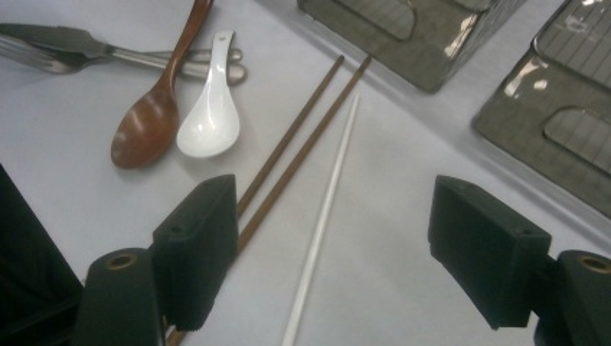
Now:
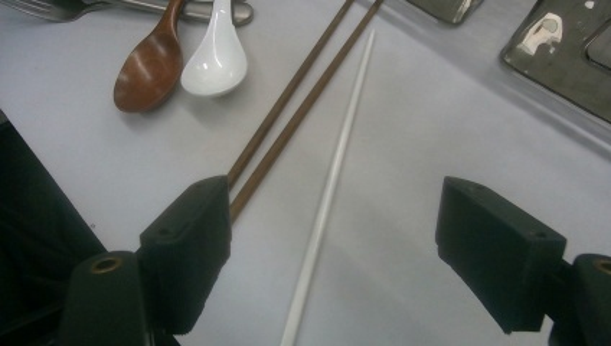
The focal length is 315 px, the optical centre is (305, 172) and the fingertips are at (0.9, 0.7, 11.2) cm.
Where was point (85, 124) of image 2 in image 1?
[81, 178]
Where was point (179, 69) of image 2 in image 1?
[175, 127]
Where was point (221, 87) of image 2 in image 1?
[214, 148]
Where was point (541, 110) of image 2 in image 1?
[508, 175]
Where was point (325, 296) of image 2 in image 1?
out of view
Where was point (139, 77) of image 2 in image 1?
[136, 133]
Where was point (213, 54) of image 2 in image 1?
[208, 114]
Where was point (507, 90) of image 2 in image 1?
[478, 155]
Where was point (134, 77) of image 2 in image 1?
[131, 134]
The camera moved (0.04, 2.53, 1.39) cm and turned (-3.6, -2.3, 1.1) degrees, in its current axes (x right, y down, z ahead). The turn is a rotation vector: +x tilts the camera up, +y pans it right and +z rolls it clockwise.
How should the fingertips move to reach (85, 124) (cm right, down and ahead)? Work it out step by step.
Match in image 1: (81, 178)
Lens distortion: small
Without the rotation = (81, 178) rotated by (3.6, 2.3, -1.1) degrees = (99, 162)
Disparity in y = 162 - 124 = 38 px
Pixels from centre = 162 - 172 = -10 px
Depth = (focal length × move down - pixels from centre × move ahead) / disparity = (315 × 2.53 - (-10) × 1.39) / 38 = (796.95 - (-13.9)) / 38 = 810.85 / 38 = 21.3 cm
Right of the camera = (x - centre x) × depth / focal length = (85 - 305) × 21.3 / 315 = -14.9 cm
Down from the camera = (y - centre y) × depth / focal length = (124 - 172) × 21.3 / 315 = -3.2 cm
From the fingertips = (right, down, depth) - fingertips = (-14.9, -3.2, 21.3) - (0.9, 0.7, 11.2) = (-15.8, -3.9, 10.1) cm
Is that point where the fingertips would close? no
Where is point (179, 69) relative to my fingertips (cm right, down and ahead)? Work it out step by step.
Match in image 1: (175, 127)
Lens distortion: small
Without the rotation = (175, 127) rotated by (3.6, 2.3, -1.1) degrees = (187, 110)
Disparity in y = 110 - 69 = 41 px
Pixels from centre = 110 - 172 = -62 px
Depth = (focal length × move down - pixels from centre × move ahead) / disparity = (315 × 2.53 - (-62) × 1.39) / 41 = (796.95 - (-86.18)) / 41 = 883.13 / 41 = 21.5 cm
Right of the camera = (x - centre x) × depth / focal length = (179 - 305) × 21.5 / 315 = -8.6 cm
Down from the camera = (y - centre y) × depth / focal length = (69 - 172) × 21.5 / 315 = -7.0 cm
From the fingertips = (right, down, depth) - fingertips = (-8.6, -7.0, 21.5) - (0.9, 0.7, 11.2) = (-9.5, -7.7, 10.3) cm
Is that point where the fingertips would close? no
